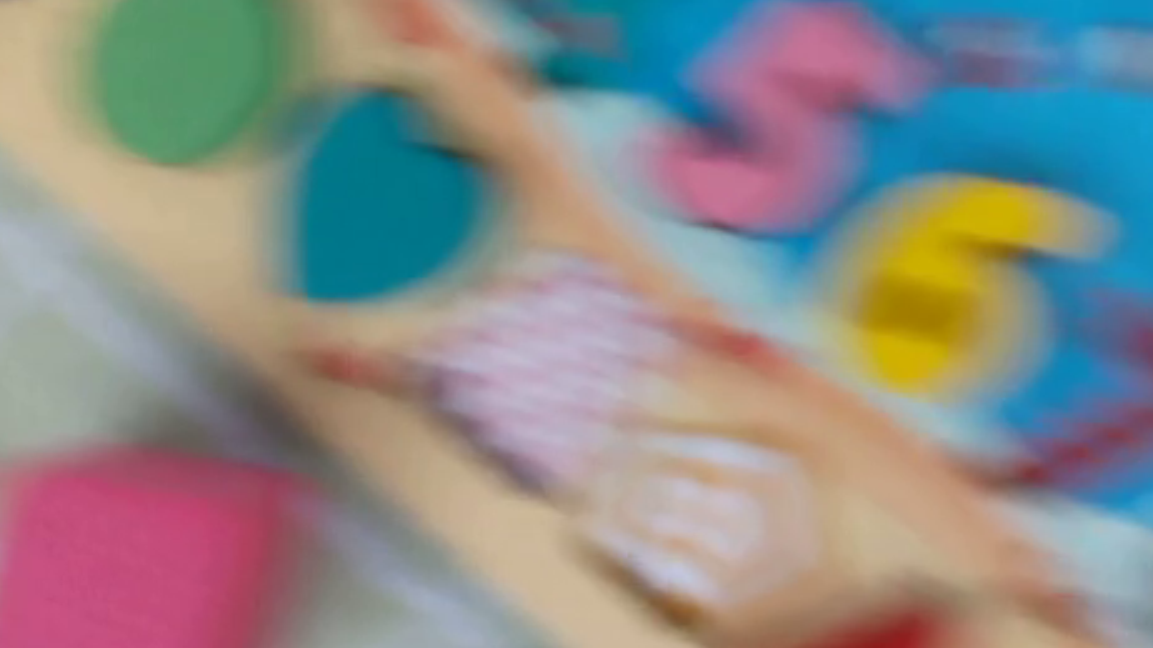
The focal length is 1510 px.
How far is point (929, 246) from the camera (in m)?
0.29
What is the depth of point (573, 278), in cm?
28.7
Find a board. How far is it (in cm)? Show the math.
Pixel: (904, 544)
Opposite edges: (315, 434), (564, 154)
Apparent span = √((564 - 315)² + (434 - 154)²) = 375 px
Physical span ≈ 7.0 cm
Depth = focal length × physical span / apparent span = 1510 × 7.0 / 375 = 28.2 cm
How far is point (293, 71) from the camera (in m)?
0.28
